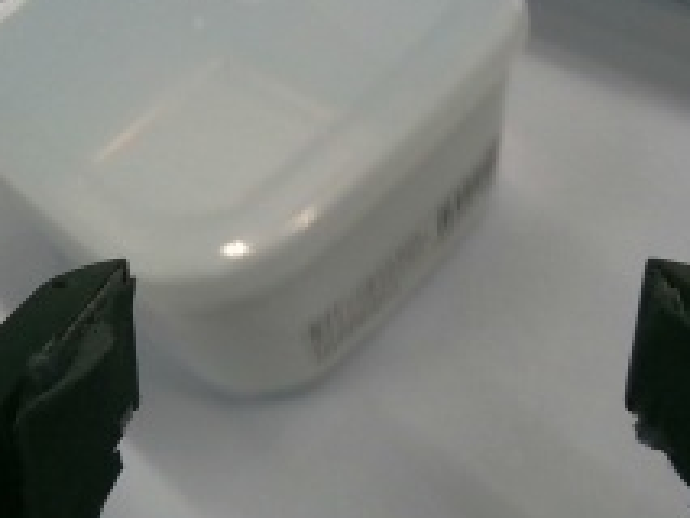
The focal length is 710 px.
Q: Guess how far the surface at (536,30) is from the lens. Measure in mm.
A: Approx. 236 millimeters
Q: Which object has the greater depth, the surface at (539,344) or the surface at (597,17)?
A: The surface at (597,17)
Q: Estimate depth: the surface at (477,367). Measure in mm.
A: Approx. 174 millimeters
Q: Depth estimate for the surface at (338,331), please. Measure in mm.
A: Approx. 173 millimeters
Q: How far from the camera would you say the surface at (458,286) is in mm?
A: Approx. 188 millimeters
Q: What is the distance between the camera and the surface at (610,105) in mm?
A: Approx. 213 millimeters
